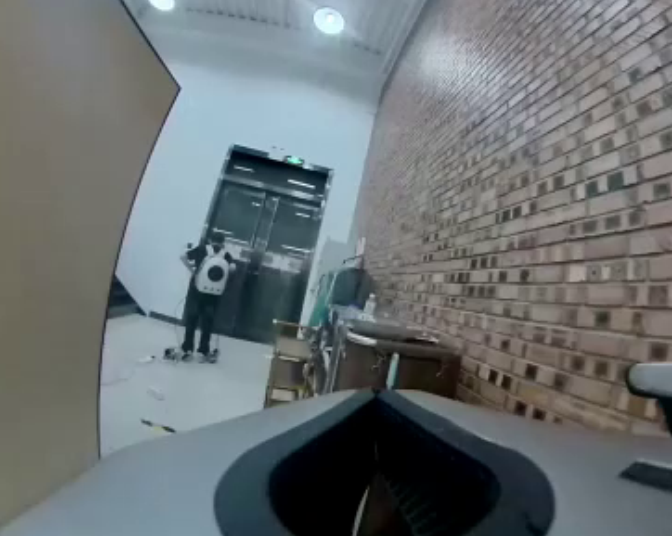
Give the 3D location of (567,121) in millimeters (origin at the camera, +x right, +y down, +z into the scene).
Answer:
(754, -482, 661)

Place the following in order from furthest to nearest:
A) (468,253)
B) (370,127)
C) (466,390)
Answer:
(370,127), (468,253), (466,390)

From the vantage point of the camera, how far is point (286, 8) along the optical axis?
4.191m

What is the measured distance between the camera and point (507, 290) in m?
0.886

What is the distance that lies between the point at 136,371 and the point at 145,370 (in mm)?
116

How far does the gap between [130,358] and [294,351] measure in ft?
6.521

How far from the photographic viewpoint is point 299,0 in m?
3.969

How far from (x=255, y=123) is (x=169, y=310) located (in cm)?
369.3

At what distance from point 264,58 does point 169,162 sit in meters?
2.780

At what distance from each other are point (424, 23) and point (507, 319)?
12.932 ft

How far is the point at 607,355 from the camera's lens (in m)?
0.472

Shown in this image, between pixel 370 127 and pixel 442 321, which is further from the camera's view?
pixel 370 127

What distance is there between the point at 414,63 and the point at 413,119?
1.087m

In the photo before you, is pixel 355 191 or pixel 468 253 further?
pixel 355 191

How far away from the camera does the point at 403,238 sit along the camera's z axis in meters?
2.112

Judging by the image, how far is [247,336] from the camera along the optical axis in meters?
4.920

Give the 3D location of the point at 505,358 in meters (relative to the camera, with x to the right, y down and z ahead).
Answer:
(0.567, 0.324, 0.831)

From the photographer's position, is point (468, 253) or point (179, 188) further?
point (179, 188)

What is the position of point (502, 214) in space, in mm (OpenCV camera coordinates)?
(658, -210, 978)

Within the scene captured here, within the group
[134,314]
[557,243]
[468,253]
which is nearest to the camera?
[557,243]

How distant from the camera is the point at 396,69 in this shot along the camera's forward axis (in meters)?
4.035

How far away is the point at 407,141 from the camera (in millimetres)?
2516

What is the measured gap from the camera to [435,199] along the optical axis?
1657mm
